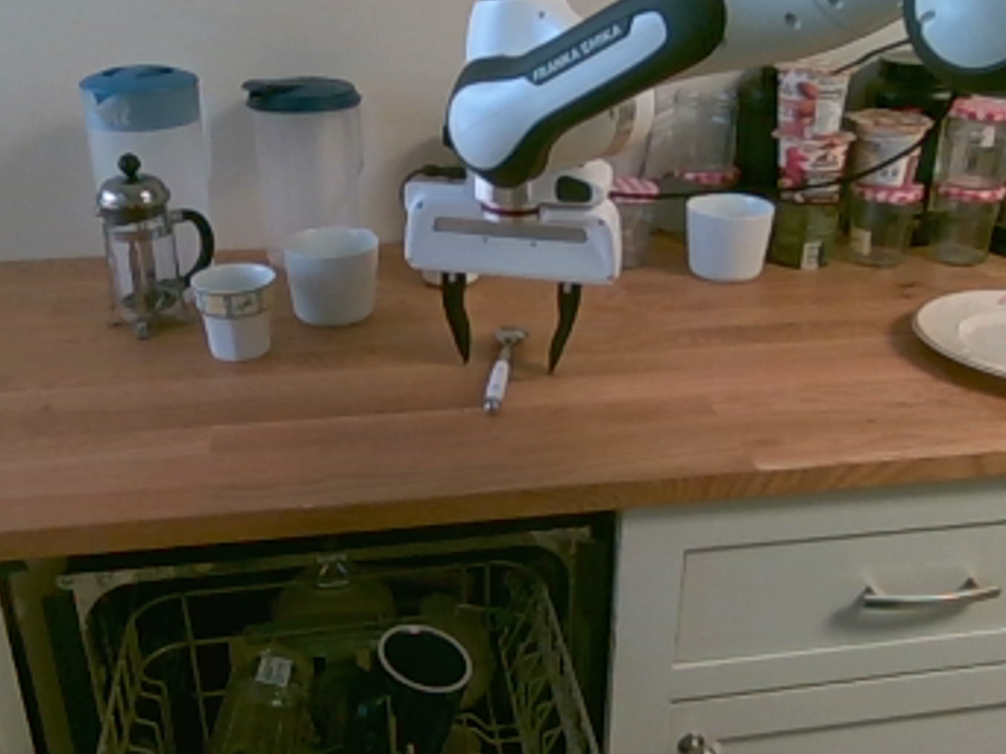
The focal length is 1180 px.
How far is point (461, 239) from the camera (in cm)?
107.3
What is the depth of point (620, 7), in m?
0.778
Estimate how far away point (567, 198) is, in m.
1.015
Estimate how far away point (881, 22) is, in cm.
72.9
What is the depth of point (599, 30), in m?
0.790
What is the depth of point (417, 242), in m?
1.085
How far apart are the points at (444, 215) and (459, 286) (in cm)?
7.1
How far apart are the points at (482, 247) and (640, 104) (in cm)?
21.4
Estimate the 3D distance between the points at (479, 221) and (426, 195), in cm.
5.3
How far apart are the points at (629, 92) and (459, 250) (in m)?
0.318
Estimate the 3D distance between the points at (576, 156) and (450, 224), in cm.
19.4
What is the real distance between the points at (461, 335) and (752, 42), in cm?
45.4
